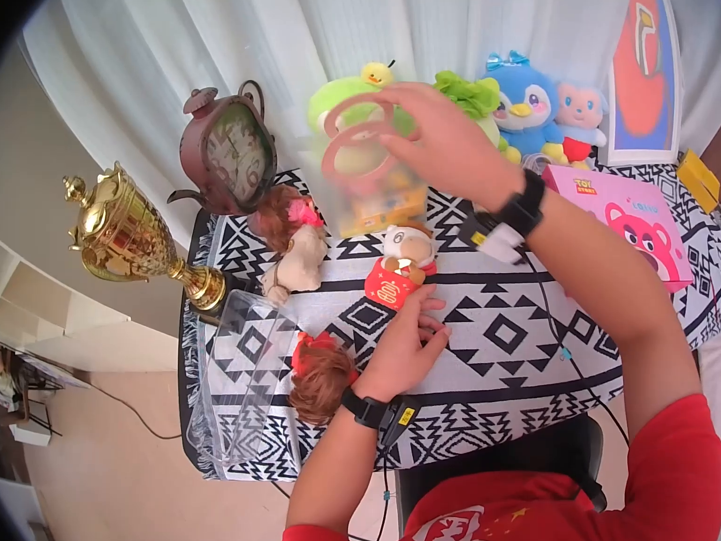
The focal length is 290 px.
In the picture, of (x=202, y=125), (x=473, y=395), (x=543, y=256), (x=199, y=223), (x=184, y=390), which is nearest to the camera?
(x=543, y=256)

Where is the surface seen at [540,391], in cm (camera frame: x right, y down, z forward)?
(26.1, 17.6, 33.5)

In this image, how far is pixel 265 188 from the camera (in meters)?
0.487

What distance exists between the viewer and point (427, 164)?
238 mm

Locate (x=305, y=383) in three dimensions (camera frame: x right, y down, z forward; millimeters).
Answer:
(-72, 144, 348)

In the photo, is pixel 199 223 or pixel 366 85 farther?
pixel 199 223

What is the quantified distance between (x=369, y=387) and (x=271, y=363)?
18.7 cm

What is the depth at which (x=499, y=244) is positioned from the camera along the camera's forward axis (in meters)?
0.247

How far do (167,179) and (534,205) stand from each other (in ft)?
2.096

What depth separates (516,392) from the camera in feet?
1.122

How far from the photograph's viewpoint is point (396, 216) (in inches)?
18.05

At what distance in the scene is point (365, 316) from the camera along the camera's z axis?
437 mm

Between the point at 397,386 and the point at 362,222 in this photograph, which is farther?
the point at 362,222

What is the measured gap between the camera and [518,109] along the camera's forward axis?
15.30 inches

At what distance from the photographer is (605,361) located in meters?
0.320

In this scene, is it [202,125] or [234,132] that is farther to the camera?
[234,132]

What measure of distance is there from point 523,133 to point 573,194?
15.7 centimetres

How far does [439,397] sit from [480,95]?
1.456 feet

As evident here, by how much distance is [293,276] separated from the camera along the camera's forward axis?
0.431m

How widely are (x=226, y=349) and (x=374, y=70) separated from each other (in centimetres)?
50.7

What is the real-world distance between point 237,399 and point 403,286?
12.86 inches

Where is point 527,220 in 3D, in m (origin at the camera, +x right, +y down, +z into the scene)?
(0.137, -0.043, 0.208)

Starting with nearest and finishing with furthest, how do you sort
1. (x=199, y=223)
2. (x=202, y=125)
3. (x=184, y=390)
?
(x=202, y=125) → (x=184, y=390) → (x=199, y=223)
